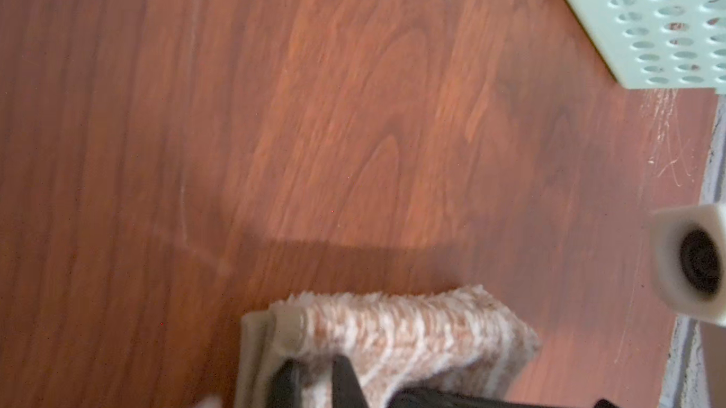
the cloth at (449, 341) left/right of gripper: right
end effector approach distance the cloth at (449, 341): 2.0 cm
